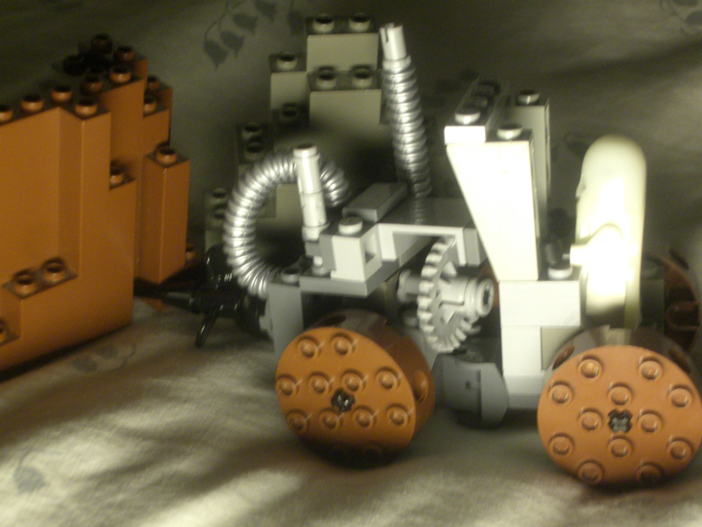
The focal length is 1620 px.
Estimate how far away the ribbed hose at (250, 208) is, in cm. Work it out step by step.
Edge pixels: (335, 164), (237, 282)
True span: about 3.3 cm
Span in pixels = sqrt((335 - 237)^2 + (282 - 164)^2) = 153 px
Depth = focal length * true span / span in pixels = 1620 * 3.3 / 153 = 34.9 cm
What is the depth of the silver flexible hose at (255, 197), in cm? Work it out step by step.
Edge pixels: (337, 165), (237, 283)
True span: about 3.3 cm
Span in pixels = sqrt((337 - 237)^2 + (283 - 165)^2) = 155 px
Depth = focal length * true span / span in pixels = 1620 * 3.3 / 155 = 34.5 cm
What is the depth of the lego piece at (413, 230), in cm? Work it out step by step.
Edge pixels: (378, 232), (477, 232)
True span: about 2.1 cm
Span in pixels = 477 - 378 = 99 px
Depth = focal length * true span / span in pixels = 1620 * 2.1 / 99 = 34.4 cm
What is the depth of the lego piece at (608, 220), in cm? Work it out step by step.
Edge pixels: (609, 136), (602, 324)
True span: about 3.8 cm
Span in pixels = sqrt((609 - 602)^2 + (324 - 136)^2) = 188 px
Depth = focal length * true span / span in pixels = 1620 * 3.8 / 188 = 32.7 cm
